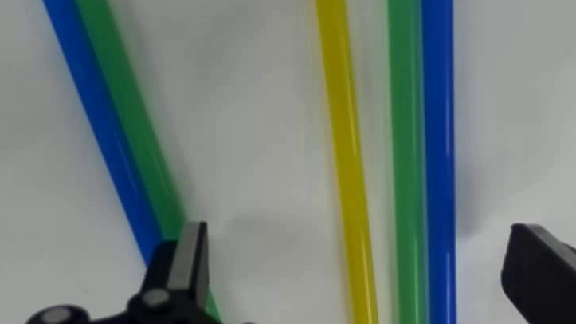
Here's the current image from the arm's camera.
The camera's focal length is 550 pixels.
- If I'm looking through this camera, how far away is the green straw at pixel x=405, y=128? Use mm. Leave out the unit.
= 159
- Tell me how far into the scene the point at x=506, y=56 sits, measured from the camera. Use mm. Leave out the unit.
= 158
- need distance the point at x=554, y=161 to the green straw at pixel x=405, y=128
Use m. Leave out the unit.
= 0.047
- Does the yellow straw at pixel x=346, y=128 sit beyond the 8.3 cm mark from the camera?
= yes
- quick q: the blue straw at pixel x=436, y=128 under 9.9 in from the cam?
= yes
